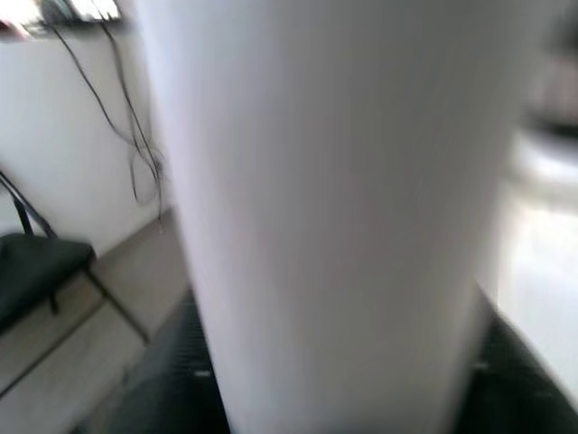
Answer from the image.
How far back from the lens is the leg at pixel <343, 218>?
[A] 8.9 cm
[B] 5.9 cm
B
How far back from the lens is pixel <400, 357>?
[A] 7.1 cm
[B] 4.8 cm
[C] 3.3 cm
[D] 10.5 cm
A
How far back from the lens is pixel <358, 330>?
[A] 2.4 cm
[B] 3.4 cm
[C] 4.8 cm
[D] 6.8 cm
D
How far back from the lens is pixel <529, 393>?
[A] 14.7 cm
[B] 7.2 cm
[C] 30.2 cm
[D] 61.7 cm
B
